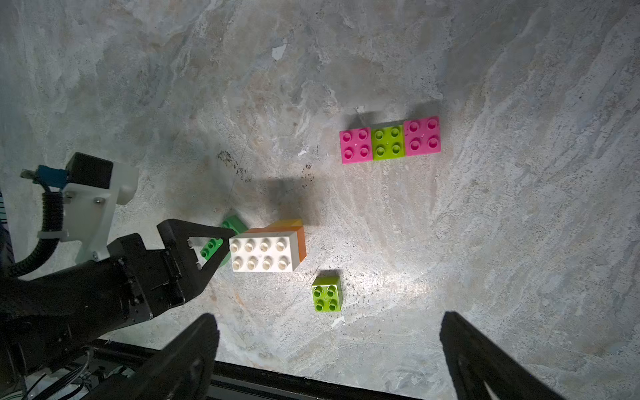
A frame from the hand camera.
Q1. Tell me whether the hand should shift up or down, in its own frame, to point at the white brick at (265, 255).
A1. Down

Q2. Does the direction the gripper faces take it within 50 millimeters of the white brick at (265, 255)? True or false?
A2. False

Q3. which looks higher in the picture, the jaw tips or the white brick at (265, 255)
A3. The white brick at (265, 255)

